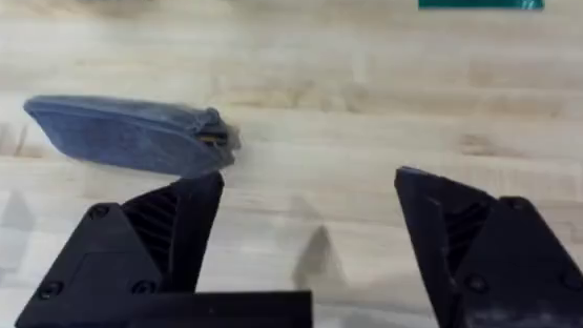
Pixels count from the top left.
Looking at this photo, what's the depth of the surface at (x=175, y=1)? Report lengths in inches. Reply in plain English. The distance between the lens and the surface at (x=175, y=1) is 22.4 inches.
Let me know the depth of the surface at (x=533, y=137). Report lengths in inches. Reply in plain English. From where the picture was taken, the surface at (x=533, y=137) is about 17.1 inches away.
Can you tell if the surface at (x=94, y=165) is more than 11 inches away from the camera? Yes
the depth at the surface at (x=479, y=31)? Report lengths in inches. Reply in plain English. In this image, the depth of the surface at (x=479, y=31) is roughly 19.2 inches.
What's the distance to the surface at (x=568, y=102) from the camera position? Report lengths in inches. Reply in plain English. The scene depth at the surface at (x=568, y=102) is 17.4 inches.
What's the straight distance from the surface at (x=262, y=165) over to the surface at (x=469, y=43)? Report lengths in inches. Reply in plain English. The surface at (x=262, y=165) and the surface at (x=469, y=43) sit about 12.1 inches from each other.
